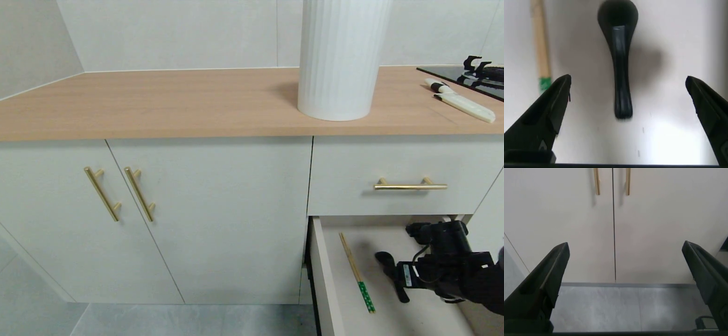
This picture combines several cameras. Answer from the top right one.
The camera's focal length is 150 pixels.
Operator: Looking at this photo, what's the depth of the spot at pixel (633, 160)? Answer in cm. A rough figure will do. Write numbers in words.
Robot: twenty-one centimetres
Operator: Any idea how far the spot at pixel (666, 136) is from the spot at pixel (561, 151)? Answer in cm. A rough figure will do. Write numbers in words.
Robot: fourteen centimetres
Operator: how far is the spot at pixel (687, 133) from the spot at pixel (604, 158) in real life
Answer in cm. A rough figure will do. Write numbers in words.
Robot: twelve centimetres
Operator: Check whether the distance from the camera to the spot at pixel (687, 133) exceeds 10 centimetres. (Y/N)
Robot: Y
